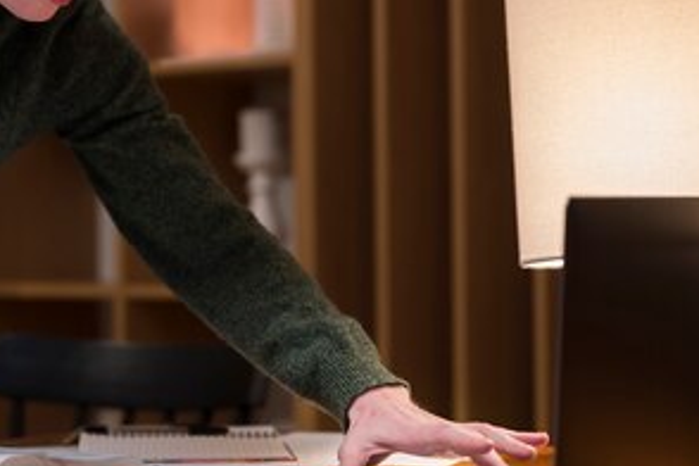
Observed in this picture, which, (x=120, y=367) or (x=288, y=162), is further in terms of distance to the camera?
(x=288, y=162)

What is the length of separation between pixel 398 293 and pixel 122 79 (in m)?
1.34

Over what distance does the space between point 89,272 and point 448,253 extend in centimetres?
98

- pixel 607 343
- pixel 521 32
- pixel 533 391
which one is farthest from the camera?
pixel 533 391

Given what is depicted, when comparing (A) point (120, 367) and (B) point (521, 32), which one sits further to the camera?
(A) point (120, 367)

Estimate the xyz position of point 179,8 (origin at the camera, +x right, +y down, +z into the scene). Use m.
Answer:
(-0.34, -0.45, 3.75)

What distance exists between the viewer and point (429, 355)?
3363 mm

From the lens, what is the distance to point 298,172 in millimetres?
3333

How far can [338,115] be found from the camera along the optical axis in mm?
3367

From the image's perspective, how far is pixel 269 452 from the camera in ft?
6.12

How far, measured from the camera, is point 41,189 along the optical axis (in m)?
3.95

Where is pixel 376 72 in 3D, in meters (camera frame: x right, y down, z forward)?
(0.05, -0.28, 3.27)

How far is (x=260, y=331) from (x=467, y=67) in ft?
4.48

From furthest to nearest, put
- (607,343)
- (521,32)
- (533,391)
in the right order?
(533,391), (521,32), (607,343)

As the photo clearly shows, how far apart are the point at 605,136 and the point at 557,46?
92mm

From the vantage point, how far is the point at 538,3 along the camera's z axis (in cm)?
170

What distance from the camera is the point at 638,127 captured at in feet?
5.44

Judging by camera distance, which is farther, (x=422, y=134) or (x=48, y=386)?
(x=422, y=134)

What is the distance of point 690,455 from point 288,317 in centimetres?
49

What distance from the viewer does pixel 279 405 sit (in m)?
3.85

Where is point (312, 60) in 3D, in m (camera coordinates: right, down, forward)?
(-0.06, -0.30, 3.31)

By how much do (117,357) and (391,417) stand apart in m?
1.07

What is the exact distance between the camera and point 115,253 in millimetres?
3896
